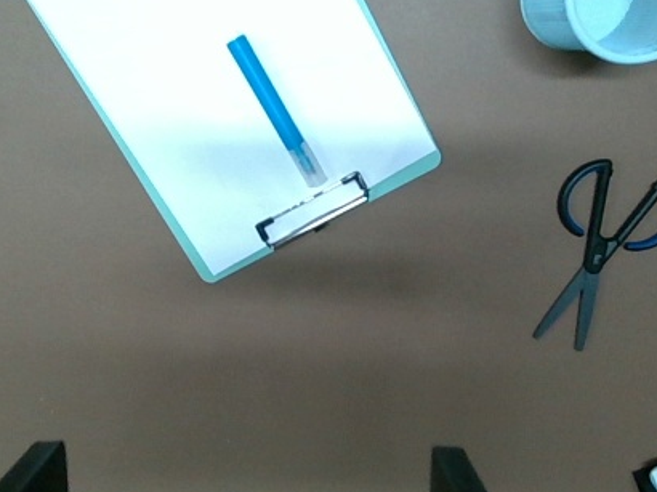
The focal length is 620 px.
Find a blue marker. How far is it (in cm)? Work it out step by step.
Pixel: (244, 53)
Endpoints: (235, 40), (319, 185)
Apparent size = √((319 − 235)² + (185 − 40)²) = 168 px
Physical size ≈ 12.7 cm
Depth = focal length × physical size ÷ apparent size = 620 × 12.7 ÷ 168 = 46.9 cm
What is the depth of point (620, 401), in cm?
54.6
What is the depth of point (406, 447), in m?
0.570
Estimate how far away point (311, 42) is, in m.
0.469
